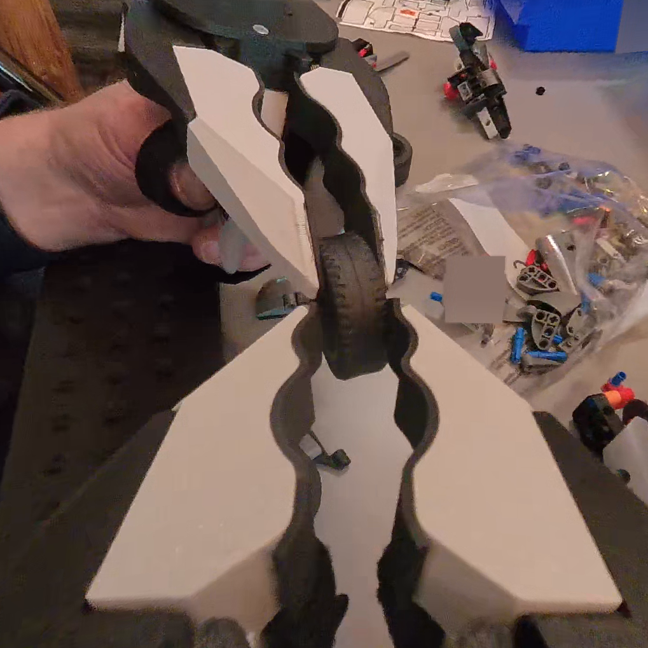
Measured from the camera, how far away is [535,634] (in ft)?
0.188

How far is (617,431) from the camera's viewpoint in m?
0.242

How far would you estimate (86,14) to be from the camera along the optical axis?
6.877 feet

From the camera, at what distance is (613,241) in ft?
1.130

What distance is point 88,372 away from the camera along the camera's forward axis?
265mm

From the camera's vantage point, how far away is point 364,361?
5.58 inches

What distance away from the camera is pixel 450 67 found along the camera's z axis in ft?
1.628

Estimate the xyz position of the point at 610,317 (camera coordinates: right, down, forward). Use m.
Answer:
(0.176, -0.003, 0.301)

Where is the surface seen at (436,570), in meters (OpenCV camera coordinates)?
(0.016, 0.034, 0.067)

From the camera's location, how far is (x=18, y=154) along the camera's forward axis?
0.272 meters

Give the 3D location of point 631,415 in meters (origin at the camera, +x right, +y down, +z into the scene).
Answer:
(0.163, 0.049, 0.256)

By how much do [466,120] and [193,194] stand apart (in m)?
0.334

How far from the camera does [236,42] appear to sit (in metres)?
0.193
